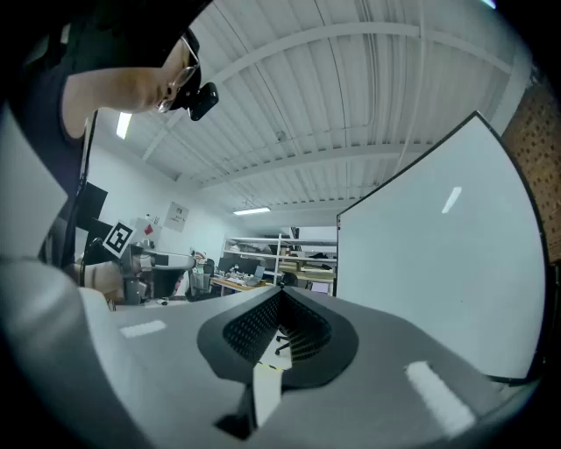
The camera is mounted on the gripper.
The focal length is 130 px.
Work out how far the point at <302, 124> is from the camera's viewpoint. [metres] Looks like 1.459 metres.
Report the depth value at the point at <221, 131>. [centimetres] About 164.1 centimetres.
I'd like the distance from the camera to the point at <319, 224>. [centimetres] 367.0 centimetres or so.
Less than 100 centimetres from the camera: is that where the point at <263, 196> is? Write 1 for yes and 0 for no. 0
